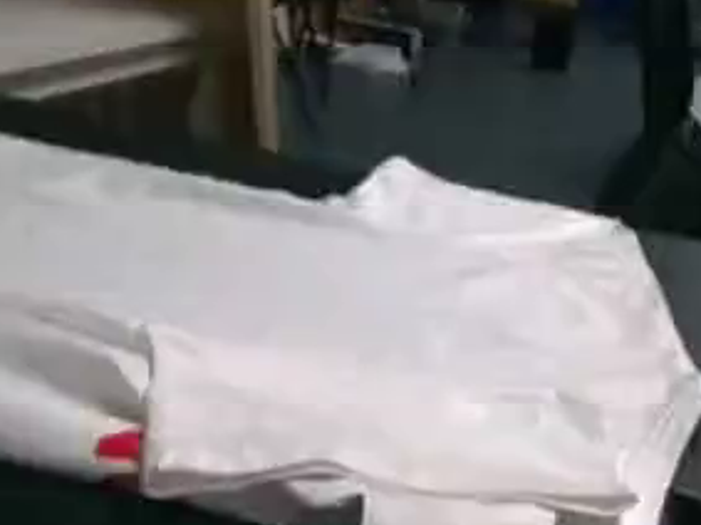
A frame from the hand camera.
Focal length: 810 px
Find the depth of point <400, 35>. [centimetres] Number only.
518.9
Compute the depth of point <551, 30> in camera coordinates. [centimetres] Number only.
518.5
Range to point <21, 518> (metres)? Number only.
0.296
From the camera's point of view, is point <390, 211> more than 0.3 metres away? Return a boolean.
true
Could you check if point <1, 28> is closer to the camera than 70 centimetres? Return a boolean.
false
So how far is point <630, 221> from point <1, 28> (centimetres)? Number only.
110.4
